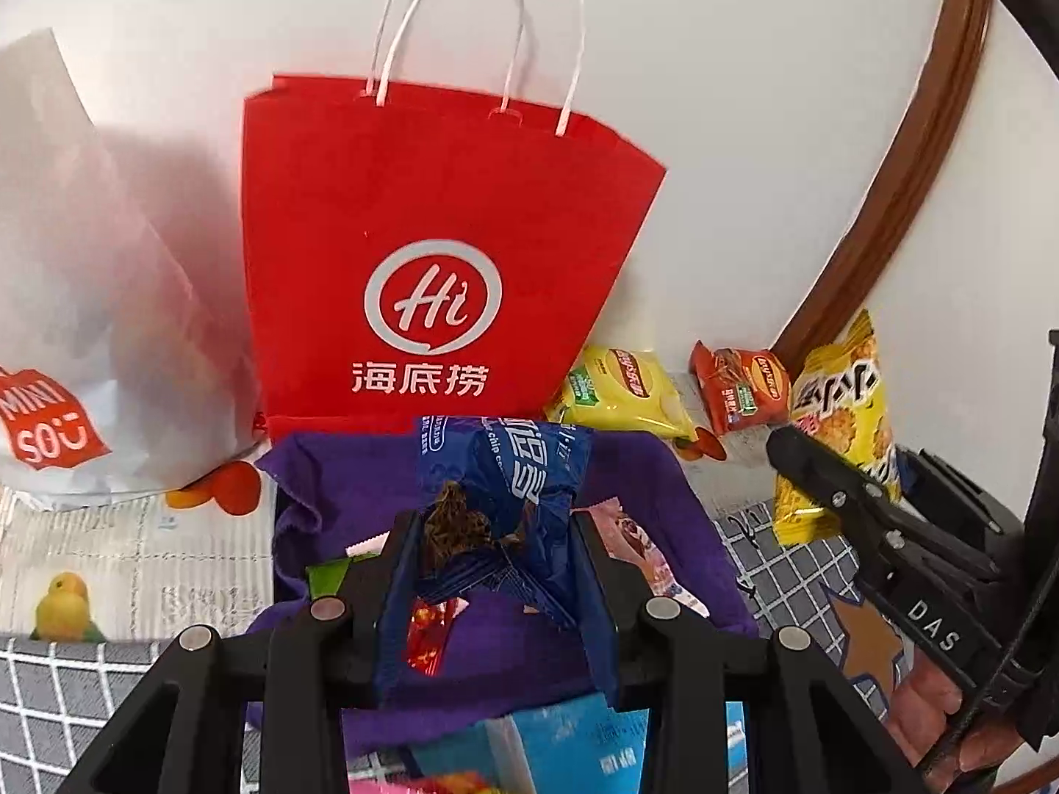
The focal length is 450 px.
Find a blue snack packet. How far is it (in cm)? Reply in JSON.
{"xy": [499, 482], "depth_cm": 11.3}
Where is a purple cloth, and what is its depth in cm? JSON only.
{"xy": [507, 662], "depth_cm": 26.2}
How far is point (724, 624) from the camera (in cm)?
28.2
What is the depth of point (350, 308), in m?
0.254
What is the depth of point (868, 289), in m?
0.460
